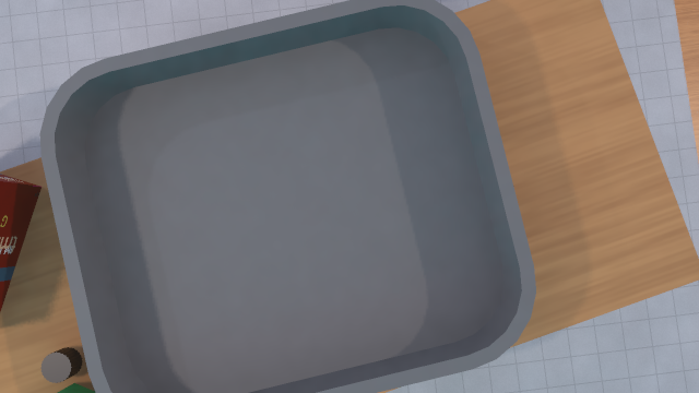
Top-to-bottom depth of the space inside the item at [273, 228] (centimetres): 4.0
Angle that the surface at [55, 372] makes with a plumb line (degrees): 90
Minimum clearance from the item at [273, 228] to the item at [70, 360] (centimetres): 2.4
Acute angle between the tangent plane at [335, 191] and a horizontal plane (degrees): 0
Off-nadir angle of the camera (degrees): 3
